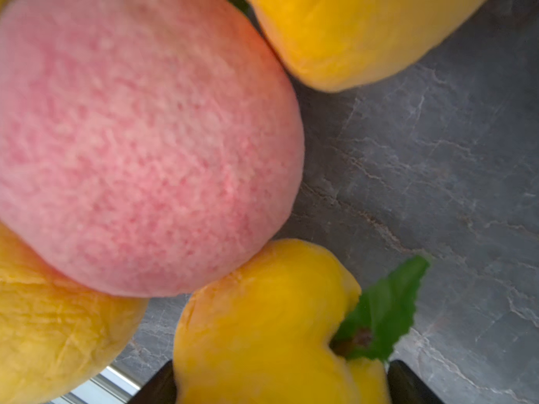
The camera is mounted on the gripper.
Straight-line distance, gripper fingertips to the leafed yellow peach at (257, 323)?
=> 1.3 inches
